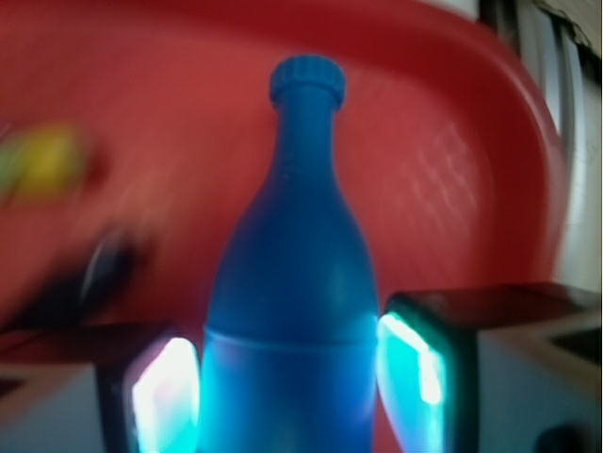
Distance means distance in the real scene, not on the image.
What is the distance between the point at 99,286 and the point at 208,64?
7.5 cm

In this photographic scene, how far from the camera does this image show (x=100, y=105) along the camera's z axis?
8.8 cm

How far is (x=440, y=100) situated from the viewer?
0.365 feet

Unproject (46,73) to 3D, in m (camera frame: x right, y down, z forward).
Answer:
(-0.071, -0.046, 0.084)

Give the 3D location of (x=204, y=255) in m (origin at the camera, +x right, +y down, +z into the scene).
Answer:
(-0.025, 0.007, 0.095)

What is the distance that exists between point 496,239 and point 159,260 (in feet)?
0.40

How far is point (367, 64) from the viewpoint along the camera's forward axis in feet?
0.34

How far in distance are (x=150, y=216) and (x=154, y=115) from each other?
30 mm

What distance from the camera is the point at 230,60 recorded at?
0.10 metres

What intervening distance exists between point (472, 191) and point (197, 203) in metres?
0.10

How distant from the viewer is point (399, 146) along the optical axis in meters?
0.11

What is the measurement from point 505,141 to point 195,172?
0.11 m

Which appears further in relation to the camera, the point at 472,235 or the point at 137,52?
the point at 472,235

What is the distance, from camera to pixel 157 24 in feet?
0.29

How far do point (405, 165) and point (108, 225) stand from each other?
0.10m

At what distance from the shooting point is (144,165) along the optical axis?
0.09 meters

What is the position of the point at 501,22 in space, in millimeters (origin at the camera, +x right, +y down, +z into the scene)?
(89, -86, 117)

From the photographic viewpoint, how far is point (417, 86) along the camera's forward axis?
0.11 meters

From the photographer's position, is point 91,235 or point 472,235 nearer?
point 91,235

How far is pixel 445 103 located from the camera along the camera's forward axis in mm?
112
